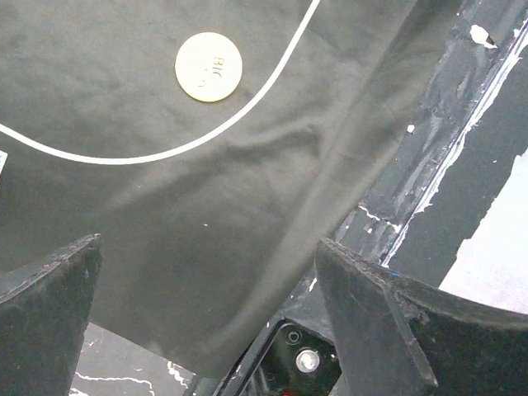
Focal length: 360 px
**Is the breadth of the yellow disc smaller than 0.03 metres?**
No

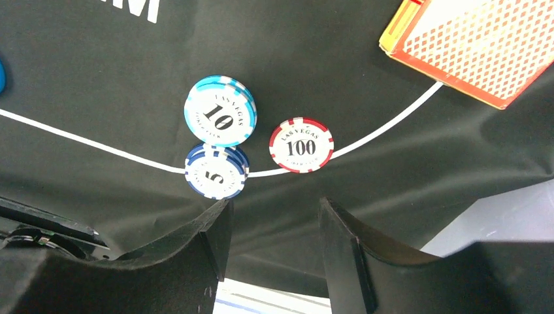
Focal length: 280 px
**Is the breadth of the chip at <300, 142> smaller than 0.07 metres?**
Yes

